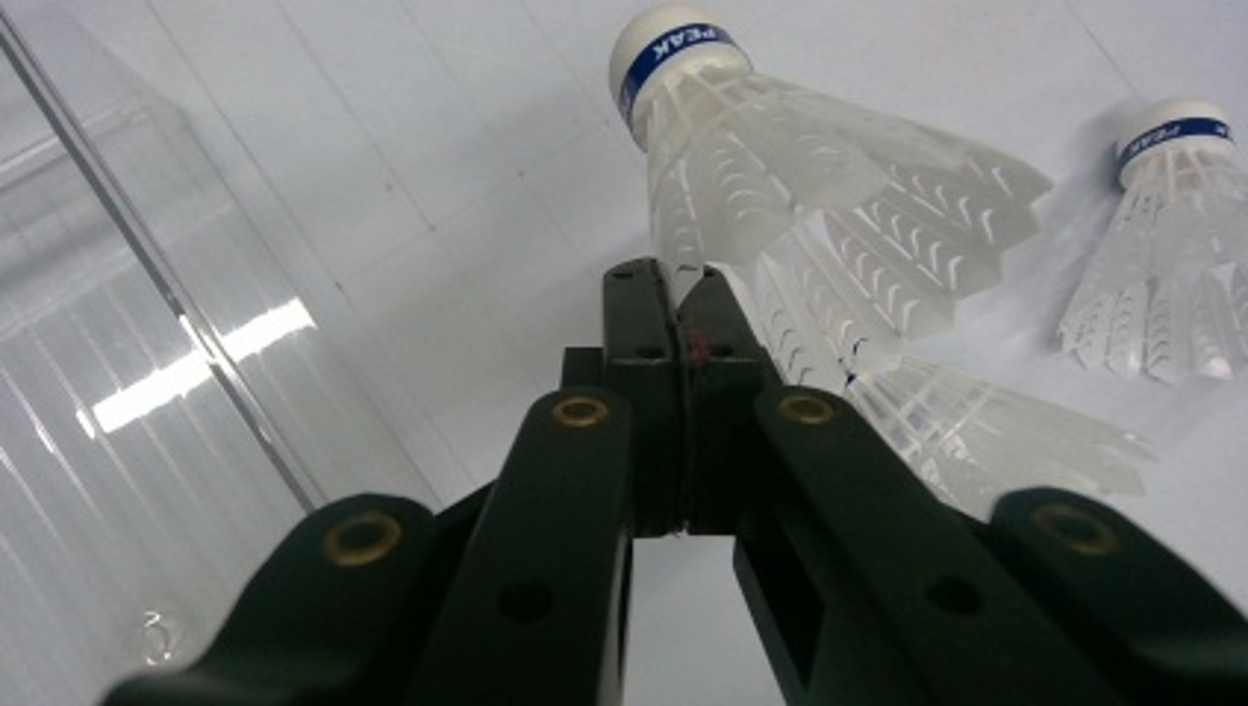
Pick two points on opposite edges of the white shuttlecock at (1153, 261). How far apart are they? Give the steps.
Actual size ≈ 7.9 cm
Edge pixels: (1153, 107), (1153, 375)
Apparent size = 375 − 107 = 268 px
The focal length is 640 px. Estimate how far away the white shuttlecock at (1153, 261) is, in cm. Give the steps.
Depth = focal length × actual size ÷ apparent size = 640 × 7.9 ÷ 268 = 18.9 cm
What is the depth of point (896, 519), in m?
0.06
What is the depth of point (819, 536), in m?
0.06
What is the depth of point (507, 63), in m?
0.19
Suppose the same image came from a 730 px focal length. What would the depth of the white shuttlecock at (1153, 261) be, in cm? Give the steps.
Depth = focal length × actual size ÷ apparent size = 730 × 7.9 ÷ 268 = 21.5 cm
